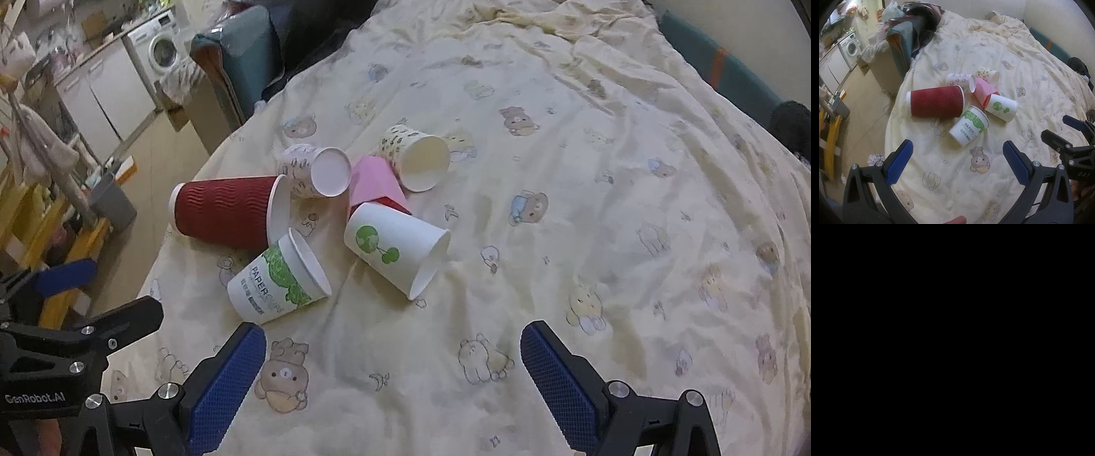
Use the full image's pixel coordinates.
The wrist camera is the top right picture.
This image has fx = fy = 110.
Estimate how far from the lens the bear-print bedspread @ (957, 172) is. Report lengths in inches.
Estimated at 8.6 inches.
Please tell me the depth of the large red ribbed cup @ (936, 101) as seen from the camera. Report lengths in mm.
The camera is 230 millimetres from the large red ribbed cup @ (936, 101).
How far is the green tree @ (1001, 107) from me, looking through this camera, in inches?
Roughly 10.5 inches.
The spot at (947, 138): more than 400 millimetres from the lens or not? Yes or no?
No.
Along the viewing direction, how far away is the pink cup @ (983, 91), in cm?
Around 29.7 centimetres.
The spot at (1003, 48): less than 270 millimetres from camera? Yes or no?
No.
